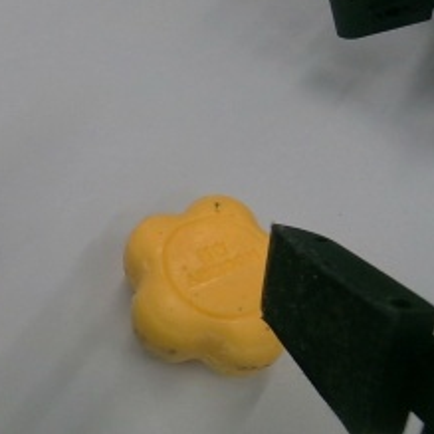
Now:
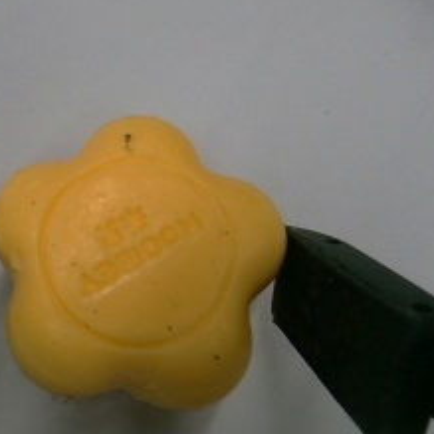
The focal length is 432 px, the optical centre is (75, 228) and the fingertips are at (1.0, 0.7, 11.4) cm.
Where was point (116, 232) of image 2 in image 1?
[209, 254]
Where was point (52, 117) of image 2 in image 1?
[154, 196]
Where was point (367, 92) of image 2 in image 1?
[368, 204]
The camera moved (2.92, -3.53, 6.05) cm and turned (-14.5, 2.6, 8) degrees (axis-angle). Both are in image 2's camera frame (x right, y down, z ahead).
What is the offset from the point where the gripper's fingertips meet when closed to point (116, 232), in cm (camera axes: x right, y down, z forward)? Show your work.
Same point in image 1: (209, 254)
Lens distortion: small
Without the rotation = (209, 254) rotated by (14.5, -2.6, -8) degrees = (185, 126)
Shift in y = 126 − 232 = -106 px
Pixels from centre = 126 − 228 = -102 px
Depth = (focal length × move down − pixels from centre × move ahead) / shift = (432 × (-3.53) − (-102) × 6.05) / (-106) = (-1524.96 − (-617.1)) / (-106) = -907.86 / (-106) = 8.6 cm
Right of the camera = (x − centre x) × depth / focal length = (116 − 75) × 8.6 / 432 = 0.8 cm
Down from the camera = (y − centre y) × depth / focal length = (232 − 228) × 8.6 / 432 = 0.1 cm
From the fingertips = (right, down, depth) − fingertips = (0.8, 0.1, 8.6) − (1.0, 0.7, 11.4) = (-0.2, -0.6, -2.8) cm
If I closed now, would that point be between the fingertips? maybe
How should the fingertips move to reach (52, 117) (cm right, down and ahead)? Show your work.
Same point in image 1: (154, 196)
Lens distortion: small
Without the rotation = (154, 196) rotated by (14.5, -2.6, -8) degrees = (124, 72)
Shift in x = 124 − 52 = 72 px
Pixels from centre = 124 − 75 = 49 px
Depth = (focal length × move right − pixels from centre × move ahead) / shift = (432 × 2.92 − 49 × 6.05) / 72 = (1261.44 − 296.45) / 72 = 964.99 / 72 = 13.4 cm
Right of the camera = (x − centre x) × depth / focal length = (52 − 75) × 13.4 / 432 = -0.7 cm
Down from the camera = (y − centre y) × depth / focal length = (117 − 228) × 13.4 / 432 = -3.4 cm
From the fingertips = (right, down, depth) − fingertips = (-0.7, -3.4, 13.4) − (1.0, 0.7, 11.4) = (-1.7, -4.1, 2.0) cm
If I closed now, would that point be between the fingertips? no
